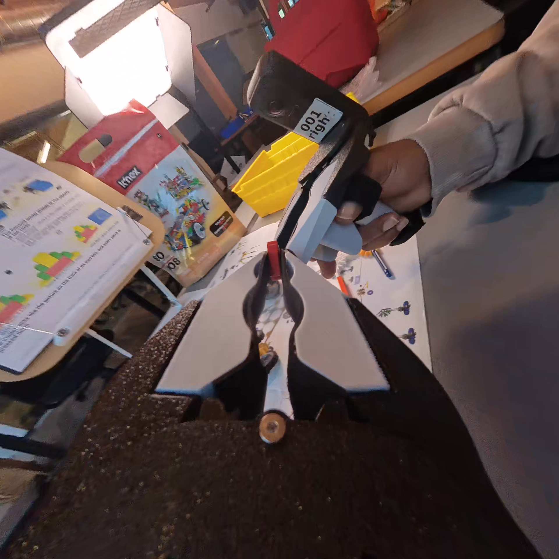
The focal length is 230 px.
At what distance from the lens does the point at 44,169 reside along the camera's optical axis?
41.4 centimetres

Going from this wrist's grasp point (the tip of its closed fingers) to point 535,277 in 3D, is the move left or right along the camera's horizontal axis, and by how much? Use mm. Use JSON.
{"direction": "right", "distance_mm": 203}

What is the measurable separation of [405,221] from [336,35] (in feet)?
2.980

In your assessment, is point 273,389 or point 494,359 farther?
point 273,389

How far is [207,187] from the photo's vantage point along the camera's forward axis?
1.835ft

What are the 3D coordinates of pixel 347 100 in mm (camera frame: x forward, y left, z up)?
(209, -61, 160)

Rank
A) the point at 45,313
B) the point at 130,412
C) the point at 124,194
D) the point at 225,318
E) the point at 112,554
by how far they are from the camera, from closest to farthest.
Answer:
the point at 112,554 → the point at 130,412 → the point at 225,318 → the point at 45,313 → the point at 124,194

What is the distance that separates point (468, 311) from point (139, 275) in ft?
6.863

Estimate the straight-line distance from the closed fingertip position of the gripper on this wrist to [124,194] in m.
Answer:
0.512

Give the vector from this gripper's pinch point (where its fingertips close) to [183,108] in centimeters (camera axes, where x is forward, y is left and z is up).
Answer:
(49.7, 26.5, 45.9)

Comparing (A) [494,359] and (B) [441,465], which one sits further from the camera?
(A) [494,359]

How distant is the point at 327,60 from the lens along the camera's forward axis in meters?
0.797

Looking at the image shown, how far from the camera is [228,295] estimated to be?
0.099 metres

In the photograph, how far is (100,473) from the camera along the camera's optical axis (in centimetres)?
4.7

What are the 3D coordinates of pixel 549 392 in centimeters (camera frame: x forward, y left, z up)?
(14.3, -16.5, -6.9)

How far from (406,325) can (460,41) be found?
1.932 ft

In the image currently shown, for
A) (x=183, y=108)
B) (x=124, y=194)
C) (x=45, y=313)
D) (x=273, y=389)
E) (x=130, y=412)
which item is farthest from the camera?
(x=183, y=108)

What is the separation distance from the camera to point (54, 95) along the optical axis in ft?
10.376

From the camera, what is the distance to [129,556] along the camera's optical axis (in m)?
0.036

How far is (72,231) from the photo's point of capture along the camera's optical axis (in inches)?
15.53

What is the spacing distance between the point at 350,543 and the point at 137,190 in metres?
0.620

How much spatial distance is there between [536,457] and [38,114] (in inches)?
197.11

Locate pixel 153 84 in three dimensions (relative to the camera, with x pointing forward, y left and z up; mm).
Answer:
(590, 317, 490)

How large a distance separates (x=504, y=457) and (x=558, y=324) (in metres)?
0.097

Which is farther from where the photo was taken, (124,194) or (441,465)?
(124,194)

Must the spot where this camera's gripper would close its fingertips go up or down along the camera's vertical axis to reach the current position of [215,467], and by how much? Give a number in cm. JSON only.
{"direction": "down", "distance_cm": 5.1}

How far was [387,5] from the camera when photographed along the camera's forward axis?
92.56 inches
